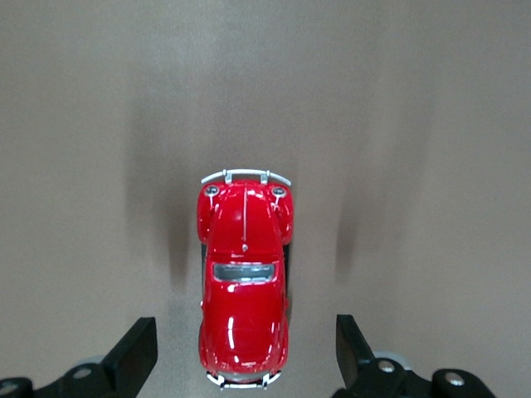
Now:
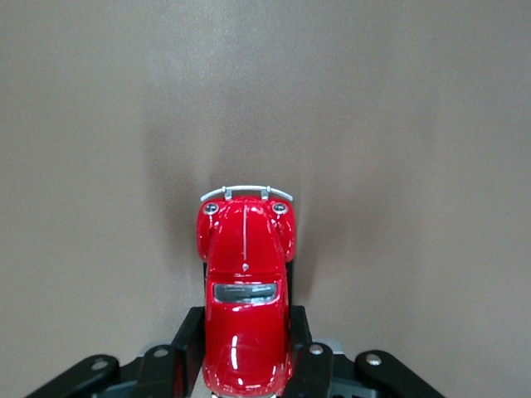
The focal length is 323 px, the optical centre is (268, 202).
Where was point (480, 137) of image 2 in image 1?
[472, 125]
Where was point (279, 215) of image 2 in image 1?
[278, 198]
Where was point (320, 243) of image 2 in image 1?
[318, 227]
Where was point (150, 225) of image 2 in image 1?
[152, 209]
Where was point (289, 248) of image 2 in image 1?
[286, 231]
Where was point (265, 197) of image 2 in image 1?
[265, 181]
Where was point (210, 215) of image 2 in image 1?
[211, 197]
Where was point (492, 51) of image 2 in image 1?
[484, 43]
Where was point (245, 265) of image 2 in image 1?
[244, 246]
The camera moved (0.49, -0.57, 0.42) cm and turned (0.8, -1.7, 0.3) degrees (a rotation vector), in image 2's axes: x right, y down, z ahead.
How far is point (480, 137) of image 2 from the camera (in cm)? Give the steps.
Same point in image 1: (472, 125)
Lens distortion: small
Without the rotation = (472, 125) rotated by (-0.8, 1.7, -0.3) degrees = (485, 127)
Shift in y = 127 - 137 = -10 px
Pixels from centre = 127 - 202 = -75 px
Depth = (focal length * move down - pixels from centre * move ahead) / shift = (323 * (-0.57) - (-75) * 0.42) / (-10) = (-184.11 - (-31.5)) / (-10) = -152.61 / (-10) = 15.3 cm
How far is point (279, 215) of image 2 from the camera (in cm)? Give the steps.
Same point in image 1: (278, 198)
Lens distortion: small
Without the rotation = (278, 198) rotated by (-0.8, 1.7, -0.3) degrees = (288, 202)
Shift in y = 202 - 215 = -13 px
Pixels from centre = 202 - 202 = 0 px
Depth = (focal length * move down - pixels from centre * move ahead) / shift = (323 * (-0.57) - 0 * 0.42) / (-13) = (-184.11 - 0) / (-13) = -184.11 / (-13) = 14.2 cm
